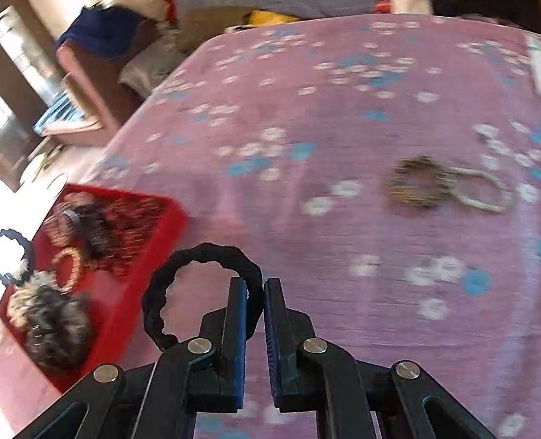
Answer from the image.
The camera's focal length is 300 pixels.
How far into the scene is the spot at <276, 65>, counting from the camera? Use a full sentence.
The camera is separated from the spot at <276, 65> by 46.5 cm.

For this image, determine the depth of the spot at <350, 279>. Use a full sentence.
The spot at <350, 279> lies at roughly 23.1 cm from the camera.

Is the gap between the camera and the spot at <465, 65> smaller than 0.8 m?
Yes.

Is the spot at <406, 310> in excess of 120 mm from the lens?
Yes.

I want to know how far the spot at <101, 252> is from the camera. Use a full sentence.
From where the picture was taken, the spot at <101, 252> is about 29.2 cm away.

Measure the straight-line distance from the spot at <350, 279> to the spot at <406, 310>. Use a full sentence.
The direct distance between the spot at <350, 279> and the spot at <406, 310> works out to 5.2 cm.

